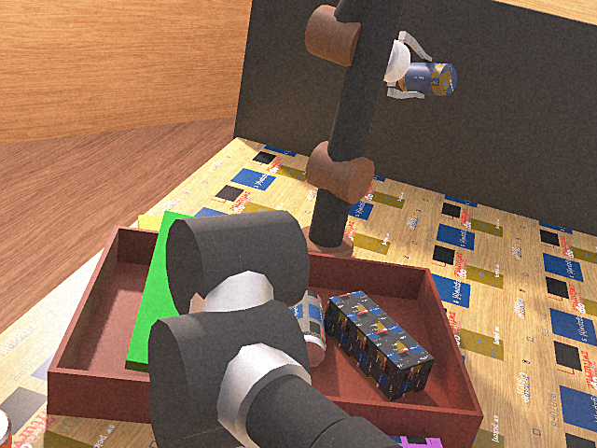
The z-distance from the camera to the point at (x=520, y=347) is 4.1 feet.
Along the optical axis, the jar located at (x=429, y=78) lies beyond the box located at (x=377, y=344) by 1.3 feet.
Of the point at (x=102, y=413) and the point at (x=586, y=166), the one sitting further away is the point at (x=586, y=166).
